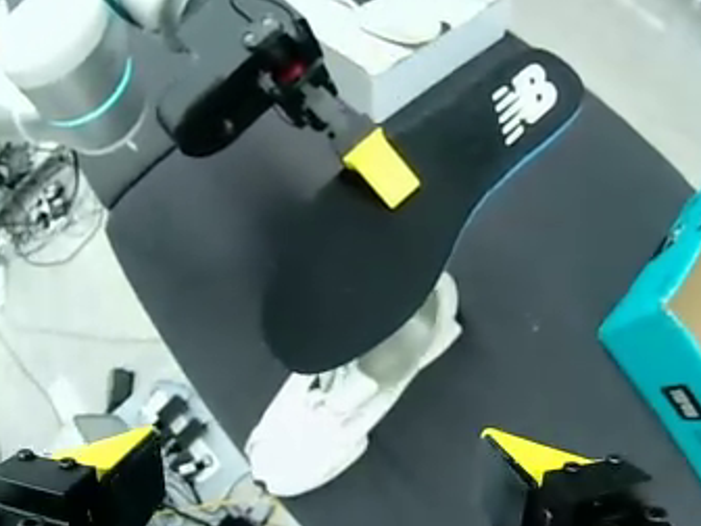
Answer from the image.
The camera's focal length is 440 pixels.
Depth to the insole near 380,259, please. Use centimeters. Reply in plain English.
The insole near 380,259 appears at a camera distance of 24.8 cm.
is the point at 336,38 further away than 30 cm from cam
yep
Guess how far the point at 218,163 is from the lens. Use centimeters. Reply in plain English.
The point at 218,163 lies at roughly 59.4 cm from the camera.
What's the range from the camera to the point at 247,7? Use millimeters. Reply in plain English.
Relative to the camera, the point at 247,7 sits at a depth of 234 mm.
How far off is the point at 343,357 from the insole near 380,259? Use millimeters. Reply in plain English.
A straight line from the insole near 380,259 to the point at 343,357 would be 60 mm long.
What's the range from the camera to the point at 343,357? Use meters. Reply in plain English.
Relative to the camera, the point at 343,357 sits at a depth of 0.248 m.
